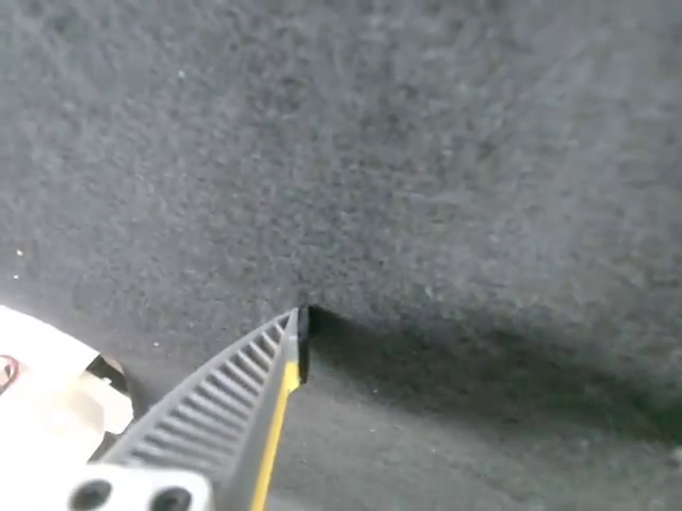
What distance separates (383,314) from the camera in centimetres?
13.6

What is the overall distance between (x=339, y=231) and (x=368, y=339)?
38mm

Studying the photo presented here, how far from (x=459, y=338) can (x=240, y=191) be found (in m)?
0.071

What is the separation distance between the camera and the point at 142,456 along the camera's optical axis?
0.275ft

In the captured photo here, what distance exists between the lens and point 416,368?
0.482 feet

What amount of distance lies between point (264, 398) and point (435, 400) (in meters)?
0.073

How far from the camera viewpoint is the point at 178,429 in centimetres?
9.0

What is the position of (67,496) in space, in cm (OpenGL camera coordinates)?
(-3.8, -3.6, -7.0)

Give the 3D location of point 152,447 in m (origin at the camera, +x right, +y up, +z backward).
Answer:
(-0.031, -0.035, -0.085)

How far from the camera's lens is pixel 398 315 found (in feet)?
0.443

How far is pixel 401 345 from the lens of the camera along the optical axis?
14.3 cm

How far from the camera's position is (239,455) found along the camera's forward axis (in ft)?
0.277

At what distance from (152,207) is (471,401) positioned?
0.372 ft

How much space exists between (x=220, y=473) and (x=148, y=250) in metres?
0.096

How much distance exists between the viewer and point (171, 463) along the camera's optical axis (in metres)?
0.082

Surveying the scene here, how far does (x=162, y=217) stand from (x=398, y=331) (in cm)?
7.8

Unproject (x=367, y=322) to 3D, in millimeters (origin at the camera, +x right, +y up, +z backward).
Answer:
(11, -21, -138)

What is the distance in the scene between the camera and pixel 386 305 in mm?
134
